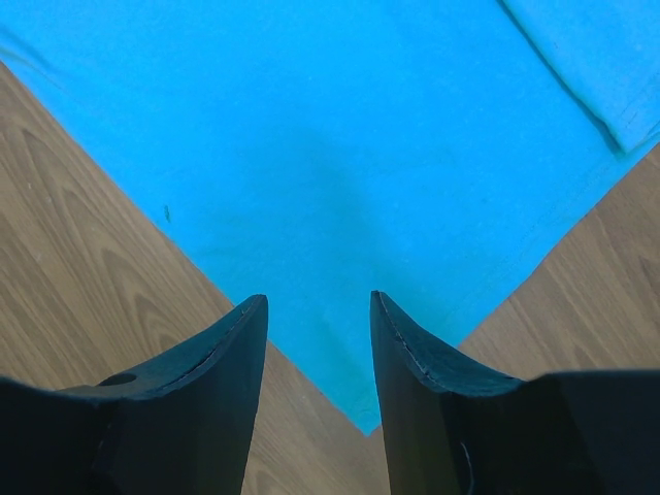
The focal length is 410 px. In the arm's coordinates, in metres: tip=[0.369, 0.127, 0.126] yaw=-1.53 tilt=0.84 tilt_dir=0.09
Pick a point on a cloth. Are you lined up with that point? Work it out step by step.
Cloth: at (331, 152)
Going straight down, the gripper lands at: (333, 277)
Gap right in the image ≈ 0.000 m
Gap up in the image ≈ 0.074 m
Image right, in the arm's axes = (cos(yaw), sin(yaw)) = (cos(-1.53), sin(-1.53)) = (0.041, -0.999)
Image up, in the arm's axes = (-sin(yaw), cos(yaw)) = (0.999, 0.041)
Move = gap right × image right + gap up × image up = 0.000 × (0.041, -0.999) + 0.074 × (0.999, 0.041) = (0.074, 0.003) m
Target = tip + move = (0.369, 0.127) + (0.074, 0.003) = (0.443, 0.130) m
Distance to move = √(0.074² + 0.003²) = 0.074 m
Lined up (within 0.02 m)? 0.074 ≥ 0.02, so no
